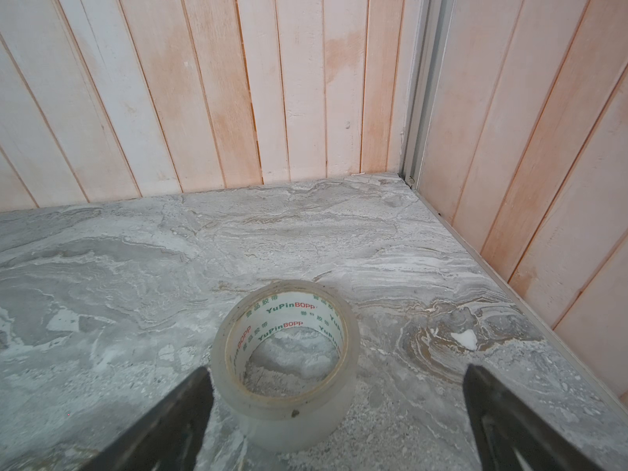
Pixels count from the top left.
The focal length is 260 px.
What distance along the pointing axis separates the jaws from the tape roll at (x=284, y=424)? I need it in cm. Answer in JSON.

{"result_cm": 2.5}

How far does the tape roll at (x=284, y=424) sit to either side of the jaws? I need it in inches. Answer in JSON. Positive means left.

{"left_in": 1.3}

